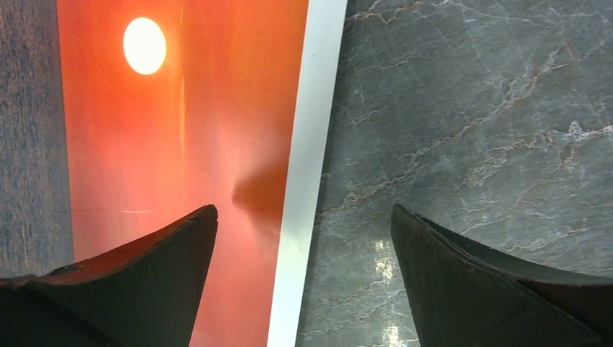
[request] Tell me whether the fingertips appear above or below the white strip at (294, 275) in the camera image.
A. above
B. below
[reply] A
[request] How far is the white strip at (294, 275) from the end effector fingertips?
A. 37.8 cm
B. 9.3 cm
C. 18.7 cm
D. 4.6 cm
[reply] D
